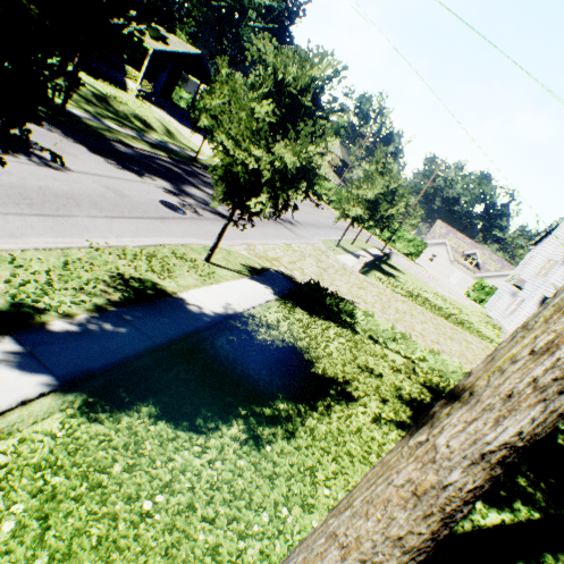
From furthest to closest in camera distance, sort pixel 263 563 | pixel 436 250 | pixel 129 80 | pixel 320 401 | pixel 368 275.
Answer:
pixel 436 250 → pixel 129 80 → pixel 368 275 → pixel 320 401 → pixel 263 563

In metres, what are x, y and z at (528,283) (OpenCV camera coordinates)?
(19.58, 0.12, 27.92)

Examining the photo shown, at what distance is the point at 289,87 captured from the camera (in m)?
9.27

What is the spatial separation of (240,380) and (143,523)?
3112 mm

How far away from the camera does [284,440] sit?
574 centimetres

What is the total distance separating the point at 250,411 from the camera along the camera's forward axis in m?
6.06

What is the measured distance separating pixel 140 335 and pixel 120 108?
24.9 metres

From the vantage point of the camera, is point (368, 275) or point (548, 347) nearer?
point (548, 347)

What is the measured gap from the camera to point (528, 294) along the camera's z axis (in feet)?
86.4

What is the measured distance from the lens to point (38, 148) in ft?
39.5

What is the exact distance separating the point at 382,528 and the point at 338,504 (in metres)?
0.62

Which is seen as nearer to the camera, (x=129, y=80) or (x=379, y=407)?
(x=379, y=407)

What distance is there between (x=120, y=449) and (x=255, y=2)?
8677cm

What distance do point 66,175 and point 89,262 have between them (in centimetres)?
528

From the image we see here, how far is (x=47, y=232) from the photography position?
804 cm

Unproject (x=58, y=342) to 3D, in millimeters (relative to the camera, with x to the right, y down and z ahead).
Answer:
(-3225, 881, 5400)

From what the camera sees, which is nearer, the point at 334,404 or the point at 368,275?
the point at 334,404

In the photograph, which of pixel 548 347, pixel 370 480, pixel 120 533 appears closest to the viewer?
pixel 548 347

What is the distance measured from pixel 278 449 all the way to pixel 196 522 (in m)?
1.76

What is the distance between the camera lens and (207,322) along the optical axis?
26.3 feet

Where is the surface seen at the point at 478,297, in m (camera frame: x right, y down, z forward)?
(28.53, 2.36, 51.29)

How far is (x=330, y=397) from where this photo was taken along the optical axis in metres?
7.44

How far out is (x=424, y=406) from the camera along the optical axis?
8.71m
